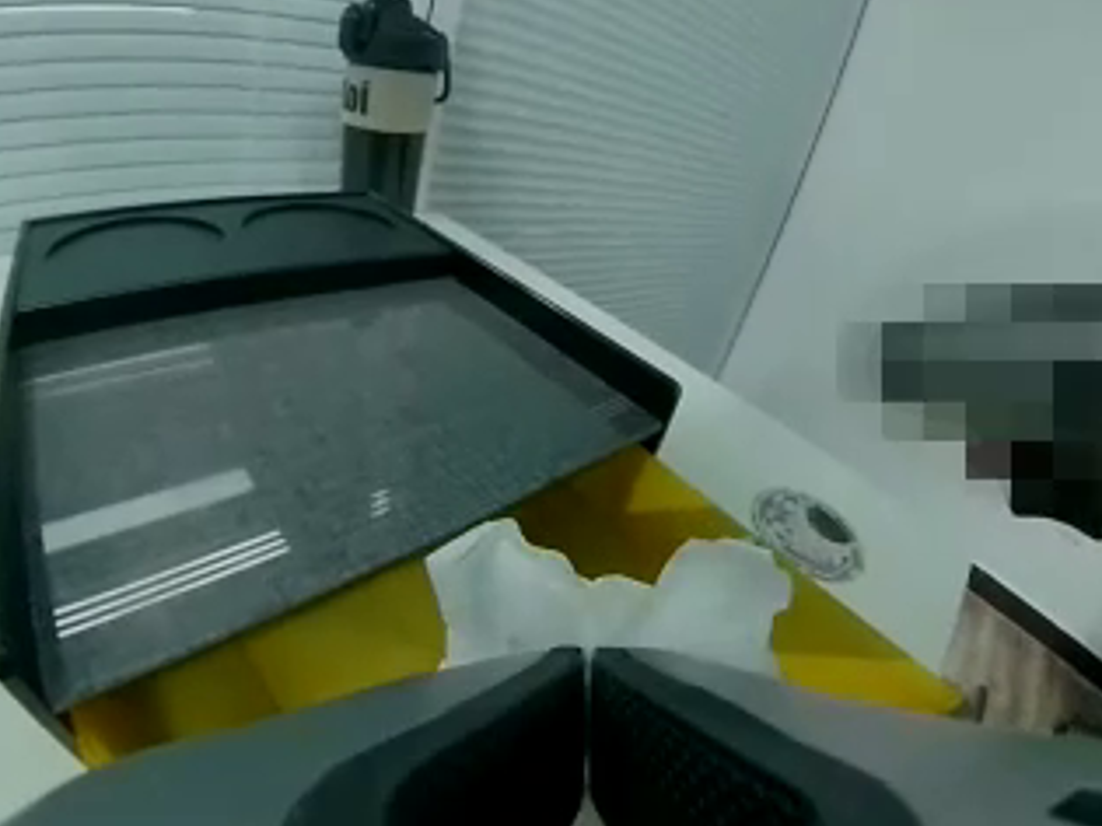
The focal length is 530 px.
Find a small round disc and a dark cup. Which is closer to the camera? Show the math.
Small round disc: at (806, 530), depth ≈ 26.3 cm
Dark cup: at (386, 96), depth ≈ 38.2 cm
Comparison: 26.3 < 38.2
Closer: small round disc
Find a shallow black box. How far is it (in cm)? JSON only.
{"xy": [299, 425], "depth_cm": 14.8}
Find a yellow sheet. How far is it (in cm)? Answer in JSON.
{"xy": [662, 530], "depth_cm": 20.1}
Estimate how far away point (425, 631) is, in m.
0.16
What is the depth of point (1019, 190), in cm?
92.9
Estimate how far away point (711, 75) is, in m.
0.79
